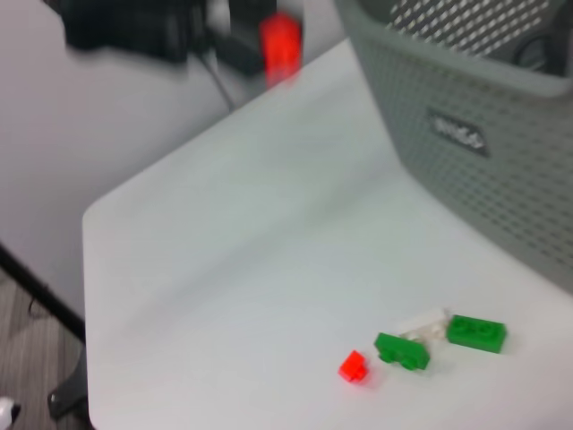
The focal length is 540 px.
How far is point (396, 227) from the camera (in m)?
0.435
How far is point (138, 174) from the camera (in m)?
0.747
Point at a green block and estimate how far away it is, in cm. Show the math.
Location: (468, 331)
Endpoints: (447, 327), (504, 339)
Span in the image = √((504 − 447)² + (339 − 327)²) = 58 px
Actual span ≈ 3.3 cm
Distance from the camera = focal length × actual span ÷ span in the image = 540 × 3.3 ÷ 58 = 30.7 cm
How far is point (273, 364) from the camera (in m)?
0.391
